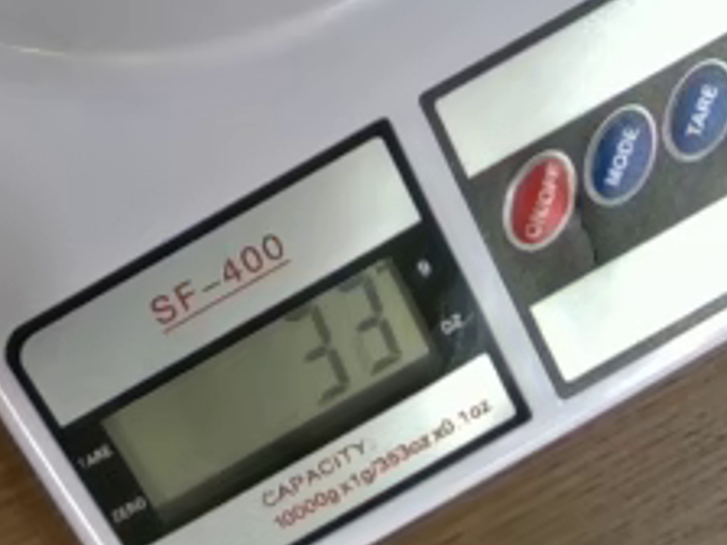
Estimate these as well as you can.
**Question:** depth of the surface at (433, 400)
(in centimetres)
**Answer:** roughly 17.5 centimetres

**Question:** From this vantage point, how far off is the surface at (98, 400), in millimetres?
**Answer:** roughly 159 millimetres

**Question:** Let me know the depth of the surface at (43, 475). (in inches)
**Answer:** roughly 6.3 inches

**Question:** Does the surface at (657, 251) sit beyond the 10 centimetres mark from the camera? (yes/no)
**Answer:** yes

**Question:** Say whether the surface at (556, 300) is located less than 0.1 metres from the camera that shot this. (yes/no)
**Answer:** no

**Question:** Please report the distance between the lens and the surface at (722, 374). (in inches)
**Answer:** roughly 8.1 inches

